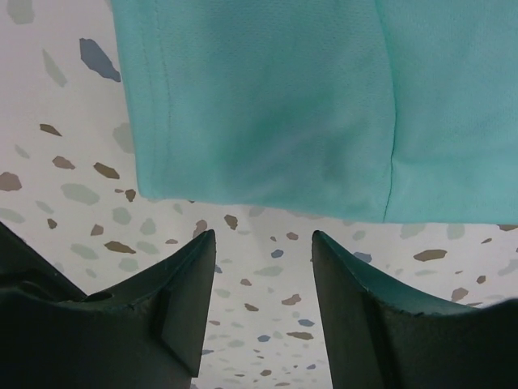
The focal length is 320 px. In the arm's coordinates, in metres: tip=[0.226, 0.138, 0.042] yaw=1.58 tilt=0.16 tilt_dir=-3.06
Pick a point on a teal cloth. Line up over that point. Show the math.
Teal cloth: pixel (354, 109)
Spot straight below the gripper: (263, 188)
Offset right in the picture: about 0.041 m
Offset up in the picture: about 0.049 m
Picture right, in the arm's axes = (cos(yaw), sin(yaw)) = (cos(1.58), sin(1.58)) = (-0.009, 1.000)
Picture up, in the arm's axes = (-sin(yaw), cos(yaw)) = (-1.000, -0.009)
Move = offset right * picture right + offset up * picture up = 0.041 * (-0.009, 1.000) + 0.049 * (-1.000, -0.009) = (-0.049, 0.041) m
Goal = tip + move = (0.226, 0.138) + (-0.049, 0.041) = (0.177, 0.179) m
Length of the move = sqrt((-0.049)^2 + 0.041^2) = 0.064 m
Already lined up (within 0.02 m)? 0.064 >= 0.02, so no
